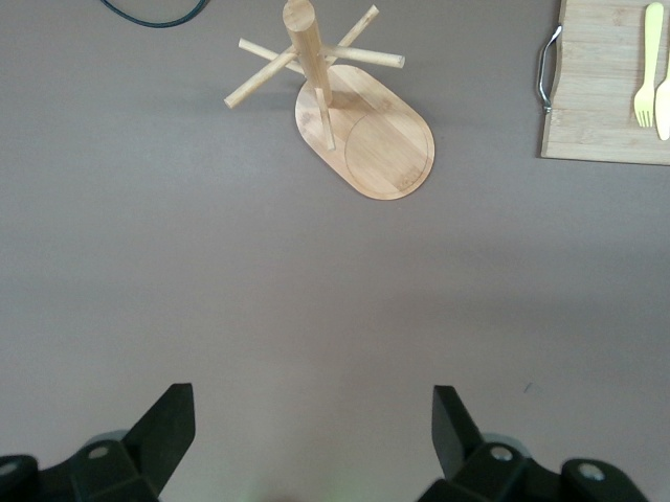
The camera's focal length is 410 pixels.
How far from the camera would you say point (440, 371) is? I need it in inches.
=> around 25.3 inches
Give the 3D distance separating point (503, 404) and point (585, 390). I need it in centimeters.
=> around 13.2 centimeters
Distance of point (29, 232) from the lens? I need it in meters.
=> around 0.623 meters
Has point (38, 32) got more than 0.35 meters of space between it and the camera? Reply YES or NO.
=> YES
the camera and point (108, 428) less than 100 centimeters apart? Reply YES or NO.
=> YES
